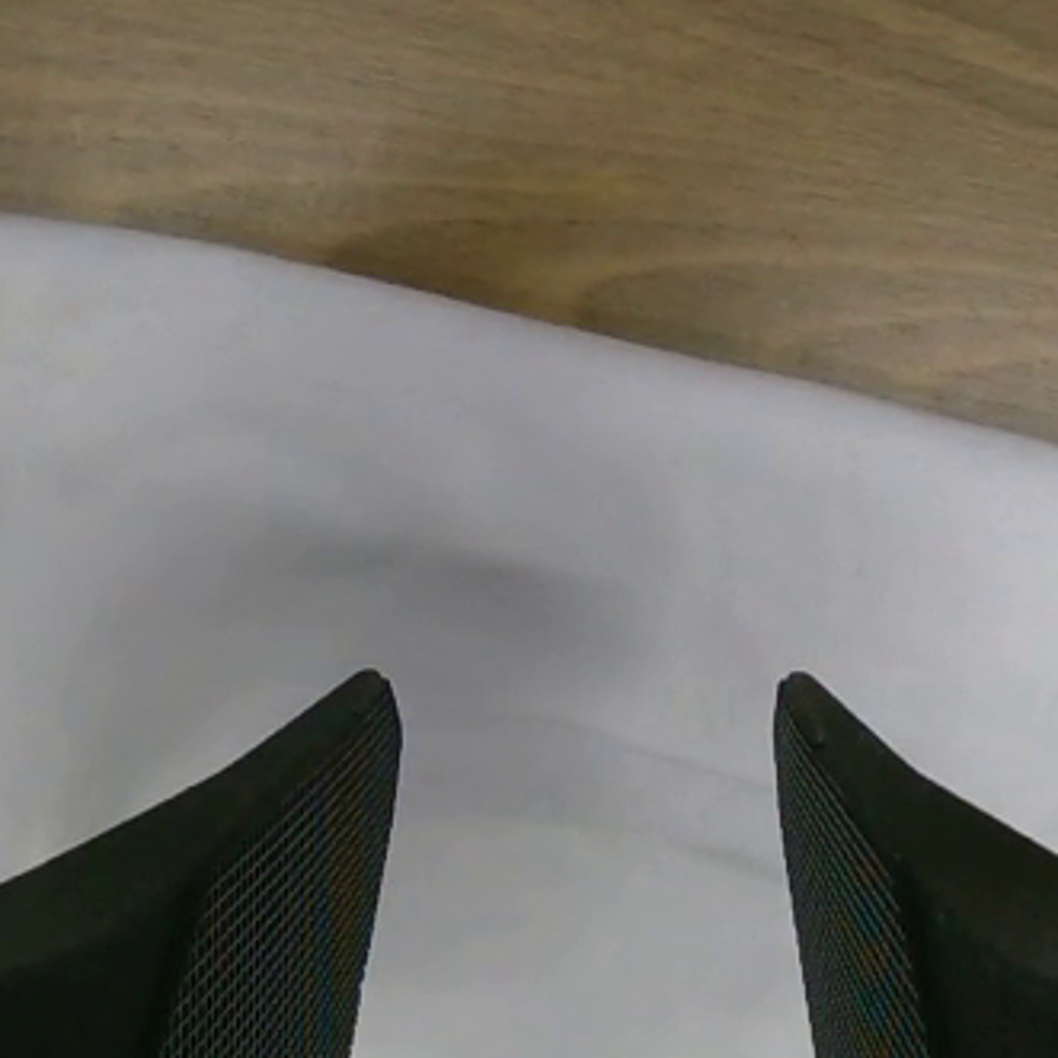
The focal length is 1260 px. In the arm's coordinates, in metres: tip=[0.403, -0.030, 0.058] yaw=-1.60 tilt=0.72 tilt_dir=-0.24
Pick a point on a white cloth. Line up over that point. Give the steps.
White cloth: at (1, 513)
Where the gripper would land: (539, 623)
Offset right in the picture ≈ -0.075 m
Offset up in the picture ≈ 0.019 m
Picture right, in the arm's axes = (cos(yaw), sin(yaw)) = (cos(-1.60), sin(-1.60)) = (-0.029, -1.000)
Picture up, in the arm's axes = (-sin(yaw), cos(yaw)) = (1.000, -0.029)
Move = offset right × picture right + offset up × picture up = -0.075 × (-0.029, -1.000) + 0.019 × (1.000, -0.029) = (0.021, 0.074) m
New position = tip + move = (0.403, -0.030) + (0.021, 0.074) = (0.424, 0.044) m
Distance to move = √(0.021² + 0.074²) = 0.077 m
Already lined up (within 0.02 m)? 0.077 ≥ 0.02, so no
